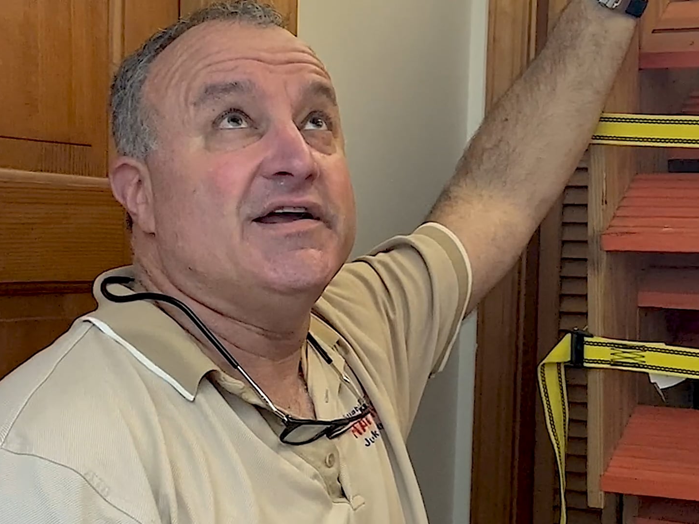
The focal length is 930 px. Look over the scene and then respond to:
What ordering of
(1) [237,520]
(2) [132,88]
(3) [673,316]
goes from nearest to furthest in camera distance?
(1) [237,520] < (2) [132,88] < (3) [673,316]

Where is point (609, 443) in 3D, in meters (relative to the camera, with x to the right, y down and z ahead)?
(0.25, 0.18, 0.90)

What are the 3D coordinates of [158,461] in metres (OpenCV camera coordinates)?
(-0.14, 0.15, 0.68)

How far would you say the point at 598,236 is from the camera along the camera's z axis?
91 centimetres

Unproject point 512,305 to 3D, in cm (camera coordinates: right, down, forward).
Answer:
(27, 7, 150)

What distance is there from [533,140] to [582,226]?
1.48 ft

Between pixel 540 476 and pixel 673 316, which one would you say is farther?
pixel 540 476

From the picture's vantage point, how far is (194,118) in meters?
0.81

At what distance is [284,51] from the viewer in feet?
2.78

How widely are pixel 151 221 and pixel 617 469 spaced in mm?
492

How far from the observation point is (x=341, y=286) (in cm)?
102

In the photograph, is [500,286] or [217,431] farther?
[500,286]

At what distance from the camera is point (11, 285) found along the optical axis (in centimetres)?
93

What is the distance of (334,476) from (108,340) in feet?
0.74

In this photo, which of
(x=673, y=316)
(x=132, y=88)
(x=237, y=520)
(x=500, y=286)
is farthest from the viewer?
(x=500, y=286)

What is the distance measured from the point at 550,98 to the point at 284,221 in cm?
40

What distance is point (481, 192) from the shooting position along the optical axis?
1.11 meters

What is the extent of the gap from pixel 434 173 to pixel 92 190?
66 cm

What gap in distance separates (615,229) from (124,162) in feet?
1.55

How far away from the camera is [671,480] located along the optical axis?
849 mm

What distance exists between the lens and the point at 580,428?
4.92 feet

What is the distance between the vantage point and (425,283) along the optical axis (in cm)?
105

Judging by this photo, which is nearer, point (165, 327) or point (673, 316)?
point (165, 327)
